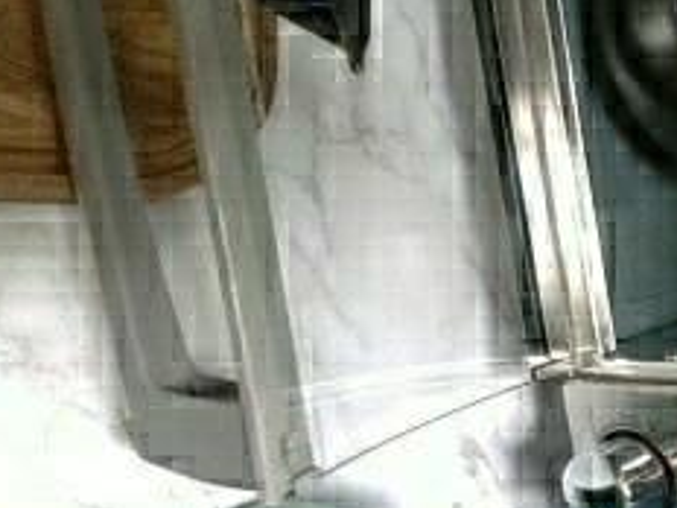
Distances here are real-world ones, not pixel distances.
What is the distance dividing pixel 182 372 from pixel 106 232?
0.166ft

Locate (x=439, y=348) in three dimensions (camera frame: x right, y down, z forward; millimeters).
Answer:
(44, 41, 390)

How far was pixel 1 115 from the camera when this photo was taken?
0.30 metres

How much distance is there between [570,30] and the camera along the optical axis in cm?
36.6

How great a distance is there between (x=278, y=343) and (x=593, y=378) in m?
0.15

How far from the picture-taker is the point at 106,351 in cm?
32.2

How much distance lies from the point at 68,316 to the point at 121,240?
43 mm

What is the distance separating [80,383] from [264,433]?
8.6cm

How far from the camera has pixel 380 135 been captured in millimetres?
379

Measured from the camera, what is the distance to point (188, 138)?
326 mm

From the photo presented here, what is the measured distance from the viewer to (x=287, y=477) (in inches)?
10.45

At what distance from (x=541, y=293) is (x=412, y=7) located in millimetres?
136

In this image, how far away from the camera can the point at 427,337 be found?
0.39 meters

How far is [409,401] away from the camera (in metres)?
0.38

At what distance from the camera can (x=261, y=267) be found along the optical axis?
0.873 ft

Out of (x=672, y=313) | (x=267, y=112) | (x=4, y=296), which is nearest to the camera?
(x=4, y=296)

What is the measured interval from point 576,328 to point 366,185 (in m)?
0.11

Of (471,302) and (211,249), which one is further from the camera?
(471,302)

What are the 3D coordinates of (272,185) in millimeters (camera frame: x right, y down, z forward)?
(-26, -27, 354)

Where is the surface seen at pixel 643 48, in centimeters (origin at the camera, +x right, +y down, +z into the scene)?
(12.3, -8.3, 35.5)

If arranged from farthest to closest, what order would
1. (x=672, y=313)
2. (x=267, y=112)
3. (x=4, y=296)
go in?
(x=672, y=313)
(x=267, y=112)
(x=4, y=296)

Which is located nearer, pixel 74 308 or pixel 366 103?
pixel 74 308

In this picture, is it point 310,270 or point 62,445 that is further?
point 310,270
